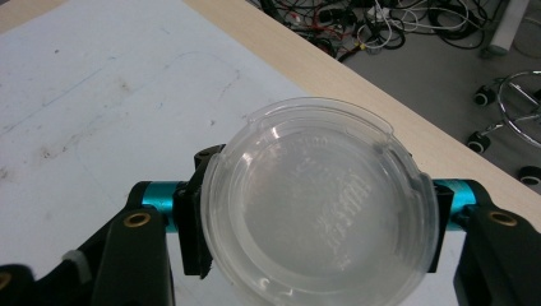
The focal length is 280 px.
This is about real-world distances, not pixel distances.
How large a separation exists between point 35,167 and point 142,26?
0.196 meters

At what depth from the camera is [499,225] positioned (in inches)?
2.70

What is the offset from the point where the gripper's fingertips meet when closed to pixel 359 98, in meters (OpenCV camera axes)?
(0.090, -0.067, 0.197)

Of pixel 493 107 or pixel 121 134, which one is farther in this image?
pixel 493 107

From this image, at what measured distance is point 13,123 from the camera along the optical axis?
279 millimetres

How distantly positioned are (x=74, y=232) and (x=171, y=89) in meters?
0.160

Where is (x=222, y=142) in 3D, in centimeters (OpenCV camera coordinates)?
(-4.6, -1.0, 26.7)

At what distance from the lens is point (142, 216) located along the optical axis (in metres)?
0.072

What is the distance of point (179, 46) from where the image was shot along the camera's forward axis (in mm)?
320

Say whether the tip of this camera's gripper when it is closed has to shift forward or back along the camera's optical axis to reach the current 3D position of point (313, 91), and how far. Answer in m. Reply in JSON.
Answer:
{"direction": "forward", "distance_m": 0.202}

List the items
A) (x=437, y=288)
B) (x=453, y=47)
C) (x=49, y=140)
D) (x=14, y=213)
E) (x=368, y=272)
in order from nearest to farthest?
(x=368, y=272), (x=437, y=288), (x=14, y=213), (x=49, y=140), (x=453, y=47)

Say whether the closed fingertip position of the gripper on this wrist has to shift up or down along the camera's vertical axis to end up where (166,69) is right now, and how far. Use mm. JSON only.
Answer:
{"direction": "up", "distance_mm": 98}

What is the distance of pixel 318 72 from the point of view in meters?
0.326

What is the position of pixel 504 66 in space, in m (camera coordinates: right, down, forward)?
(0.958, -0.350, 1.125)

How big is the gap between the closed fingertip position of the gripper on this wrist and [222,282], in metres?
0.147

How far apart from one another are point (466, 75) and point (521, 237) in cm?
131.8

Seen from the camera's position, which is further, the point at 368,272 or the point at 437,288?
the point at 437,288

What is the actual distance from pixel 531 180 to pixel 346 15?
0.939 m

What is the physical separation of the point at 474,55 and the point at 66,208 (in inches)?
57.00

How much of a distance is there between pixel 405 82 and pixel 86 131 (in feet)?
3.697

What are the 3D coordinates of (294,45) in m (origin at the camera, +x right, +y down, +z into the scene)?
(0.030, -0.134, 0.344)

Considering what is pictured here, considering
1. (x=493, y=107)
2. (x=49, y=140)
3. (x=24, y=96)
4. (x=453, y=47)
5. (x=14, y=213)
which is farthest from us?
(x=453, y=47)

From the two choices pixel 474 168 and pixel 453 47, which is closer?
pixel 474 168

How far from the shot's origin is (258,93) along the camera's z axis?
0.290 meters

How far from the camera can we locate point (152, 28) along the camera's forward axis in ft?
1.091

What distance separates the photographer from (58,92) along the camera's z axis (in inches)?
11.61

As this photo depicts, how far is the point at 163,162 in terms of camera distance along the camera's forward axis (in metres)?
0.259
